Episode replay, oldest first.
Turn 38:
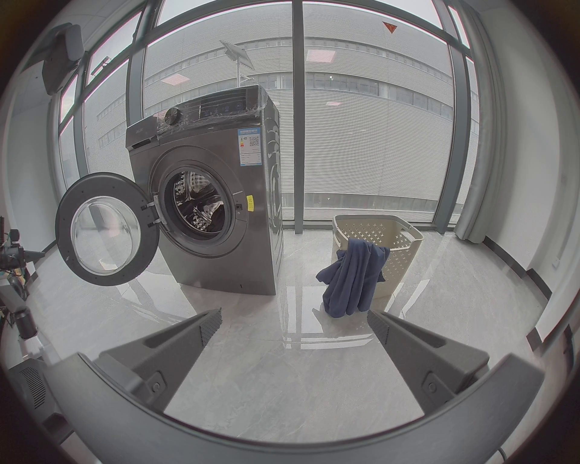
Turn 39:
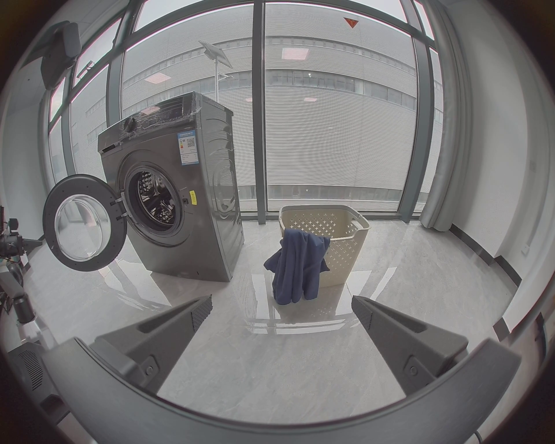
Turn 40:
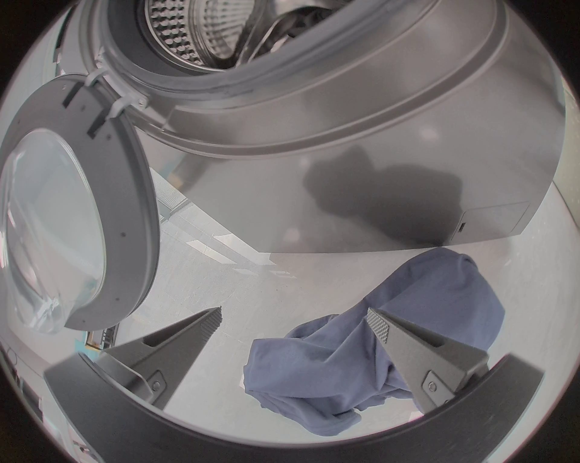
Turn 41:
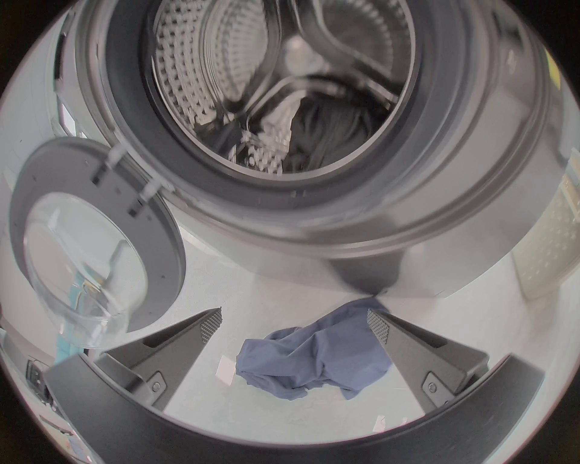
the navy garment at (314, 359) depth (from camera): 28.8 centimeters
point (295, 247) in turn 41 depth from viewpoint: 24.7 centimeters
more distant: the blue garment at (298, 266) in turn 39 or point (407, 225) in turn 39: Point (407, 225) in turn 39
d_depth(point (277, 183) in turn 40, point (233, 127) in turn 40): 4.9 centimeters
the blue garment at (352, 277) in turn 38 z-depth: 53.4 centimeters
